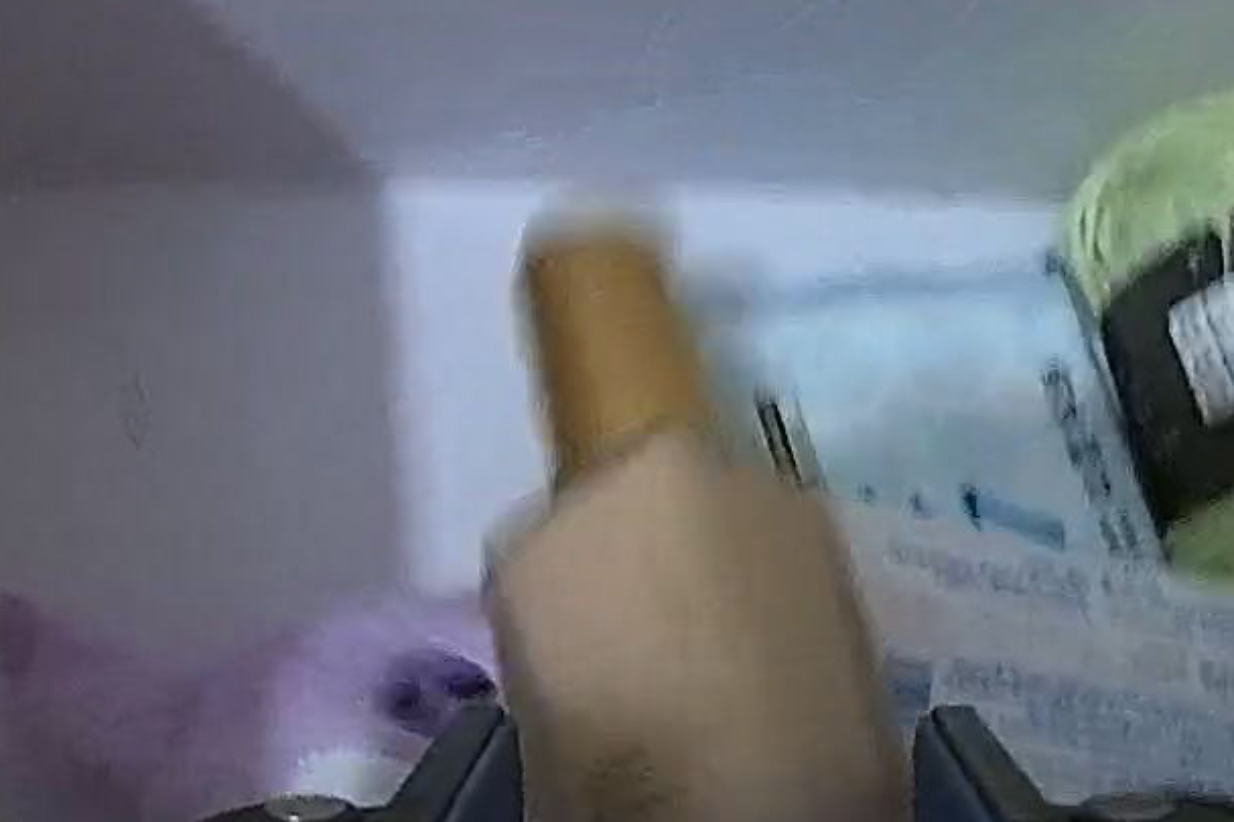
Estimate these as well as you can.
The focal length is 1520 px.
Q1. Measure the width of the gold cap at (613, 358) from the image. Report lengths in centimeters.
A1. Maybe 1.9 cm.

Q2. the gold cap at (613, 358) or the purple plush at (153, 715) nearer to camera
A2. Going with the gold cap.

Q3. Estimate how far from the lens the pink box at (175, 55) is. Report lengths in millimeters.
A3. Roughly 210 mm from the viewpoint.

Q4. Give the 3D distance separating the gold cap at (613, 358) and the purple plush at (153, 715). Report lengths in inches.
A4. Looks like 3.6 in.

